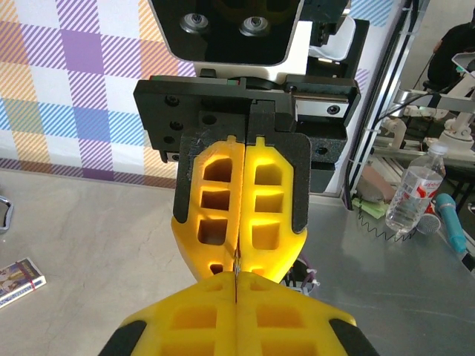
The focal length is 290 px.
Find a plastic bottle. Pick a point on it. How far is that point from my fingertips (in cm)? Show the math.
Where the fingertips would meet: at (235, 289), depth ≈ 9.3 cm
Plastic bottle: at (421, 179), depth ≈ 62.9 cm
Forward = object depth - fingertip depth = 62.9 - 9.3 = 53.6 cm
Right of the fingertips ≈ 40.8 cm
Down from the fingertips ≈ -3.3 cm
Straight-line distance = sqrt(forward^2 + right^2 + down^2) = sqrt(53.6^2 + 40.8^2 + (-3.3)^2) = 67.4 cm
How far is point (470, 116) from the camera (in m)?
1.088
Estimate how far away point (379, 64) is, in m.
0.651
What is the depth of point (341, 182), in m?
0.800
